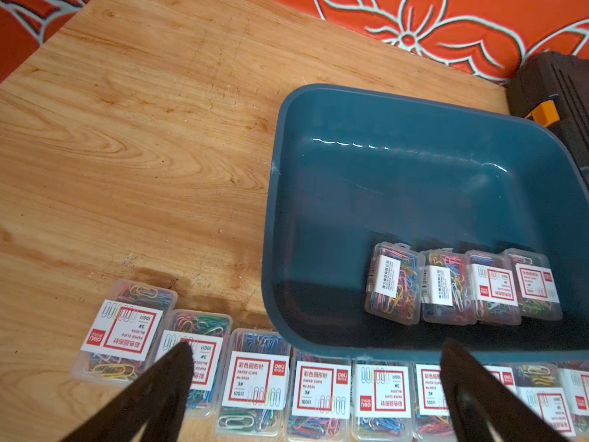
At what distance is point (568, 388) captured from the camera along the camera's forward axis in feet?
0.734

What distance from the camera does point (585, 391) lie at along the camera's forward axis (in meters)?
0.223

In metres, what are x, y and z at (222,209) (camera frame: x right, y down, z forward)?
(-0.078, -0.013, 0.281)

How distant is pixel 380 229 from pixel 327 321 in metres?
0.116

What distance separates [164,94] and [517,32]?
1.831ft

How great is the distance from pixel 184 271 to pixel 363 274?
183 millimetres

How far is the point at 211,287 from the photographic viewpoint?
0.252 m

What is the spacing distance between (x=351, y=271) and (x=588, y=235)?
0.865 ft

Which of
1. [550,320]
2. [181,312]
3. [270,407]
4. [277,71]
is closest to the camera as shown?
[270,407]

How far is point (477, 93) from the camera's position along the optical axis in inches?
15.61

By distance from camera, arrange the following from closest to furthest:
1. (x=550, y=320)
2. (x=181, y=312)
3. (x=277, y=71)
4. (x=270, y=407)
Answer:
(x=270, y=407)
(x=181, y=312)
(x=550, y=320)
(x=277, y=71)

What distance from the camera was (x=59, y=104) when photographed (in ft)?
1.006

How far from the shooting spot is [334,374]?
0.696 ft

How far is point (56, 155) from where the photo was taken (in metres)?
0.285

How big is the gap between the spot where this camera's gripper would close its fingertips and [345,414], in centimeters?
14.9

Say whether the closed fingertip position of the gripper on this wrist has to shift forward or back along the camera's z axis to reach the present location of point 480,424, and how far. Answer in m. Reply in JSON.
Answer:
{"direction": "back", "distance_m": 0.023}

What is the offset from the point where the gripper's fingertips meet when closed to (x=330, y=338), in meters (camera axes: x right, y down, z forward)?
(0.026, 0.058, 0.143)

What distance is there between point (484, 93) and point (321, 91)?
340 mm

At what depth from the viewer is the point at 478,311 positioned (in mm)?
239

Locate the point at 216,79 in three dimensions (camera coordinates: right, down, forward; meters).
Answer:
(-0.105, -0.182, 0.345)

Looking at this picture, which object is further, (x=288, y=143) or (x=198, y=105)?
(x=198, y=105)

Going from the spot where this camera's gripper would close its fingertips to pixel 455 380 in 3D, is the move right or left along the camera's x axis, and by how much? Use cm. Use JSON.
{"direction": "right", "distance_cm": 4.6}

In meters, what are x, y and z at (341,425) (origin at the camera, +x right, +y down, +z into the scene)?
(0.039, 0.155, 0.202)

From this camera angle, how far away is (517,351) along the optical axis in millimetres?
185

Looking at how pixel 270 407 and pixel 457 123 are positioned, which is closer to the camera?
pixel 270 407

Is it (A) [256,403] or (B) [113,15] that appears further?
(B) [113,15]

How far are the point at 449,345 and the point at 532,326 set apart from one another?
0.265 m
